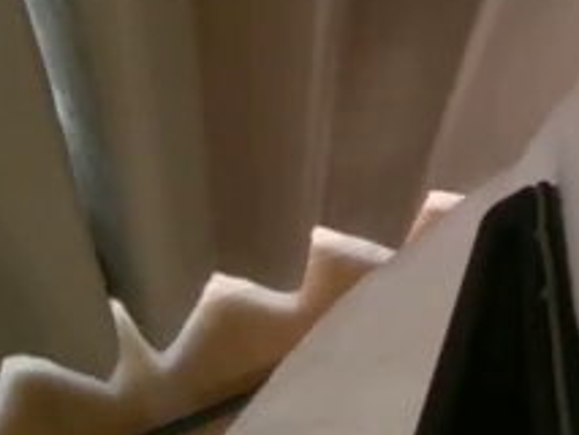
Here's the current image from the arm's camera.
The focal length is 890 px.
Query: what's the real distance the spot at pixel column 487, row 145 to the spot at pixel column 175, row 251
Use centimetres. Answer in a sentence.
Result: From the spot at pixel column 487, row 145 to the spot at pixel column 175, row 251 it is 46.9 centimetres.
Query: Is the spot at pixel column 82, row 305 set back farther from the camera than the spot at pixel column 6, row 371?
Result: no
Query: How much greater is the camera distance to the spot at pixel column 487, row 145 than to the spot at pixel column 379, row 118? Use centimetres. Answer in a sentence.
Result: With the spot at pixel column 379, row 118 set to zero depth, the spot at pixel column 487, row 145 sits at 19.8 centimetres.
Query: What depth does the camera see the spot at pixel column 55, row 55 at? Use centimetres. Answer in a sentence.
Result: From where the picture was taken, the spot at pixel column 55, row 55 is about 74.1 centimetres away.
